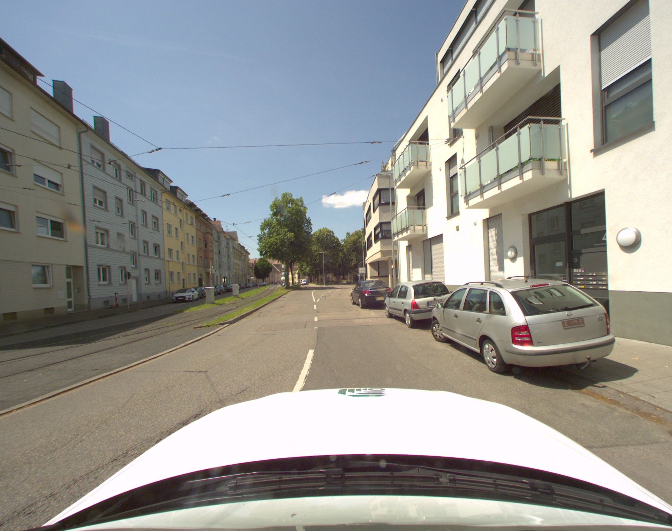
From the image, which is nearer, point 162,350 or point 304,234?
point 162,350

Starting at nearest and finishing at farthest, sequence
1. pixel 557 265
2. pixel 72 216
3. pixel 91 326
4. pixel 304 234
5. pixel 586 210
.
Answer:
pixel 557 265 → pixel 586 210 → pixel 91 326 → pixel 72 216 → pixel 304 234

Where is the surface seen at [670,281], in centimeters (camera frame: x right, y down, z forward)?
(586, 27, 459)

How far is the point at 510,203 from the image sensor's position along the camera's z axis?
8.65 m

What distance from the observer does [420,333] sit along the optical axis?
796cm

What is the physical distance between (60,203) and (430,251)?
23.7m

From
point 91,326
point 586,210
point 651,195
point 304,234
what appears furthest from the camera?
point 304,234

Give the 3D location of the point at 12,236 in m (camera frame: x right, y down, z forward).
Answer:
(-17.02, -1.45, 16.80)

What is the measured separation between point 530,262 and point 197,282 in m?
51.8

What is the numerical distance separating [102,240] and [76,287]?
16.6ft

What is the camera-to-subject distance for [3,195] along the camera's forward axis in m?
16.4

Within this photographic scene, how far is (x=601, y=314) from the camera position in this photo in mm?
3781

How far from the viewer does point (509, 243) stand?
344 inches

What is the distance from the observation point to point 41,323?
52.2 ft

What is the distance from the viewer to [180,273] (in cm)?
4248

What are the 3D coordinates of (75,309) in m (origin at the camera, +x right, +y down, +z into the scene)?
(-18.25, 3.13, 21.84)

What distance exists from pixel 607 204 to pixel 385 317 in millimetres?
7739

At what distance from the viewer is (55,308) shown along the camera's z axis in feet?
63.7

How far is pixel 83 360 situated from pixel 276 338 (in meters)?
4.34

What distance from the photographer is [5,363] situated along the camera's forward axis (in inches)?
294

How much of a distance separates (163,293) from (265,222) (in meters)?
22.5

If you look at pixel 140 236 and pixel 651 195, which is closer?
pixel 651 195

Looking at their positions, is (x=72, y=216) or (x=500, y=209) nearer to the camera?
(x=500, y=209)
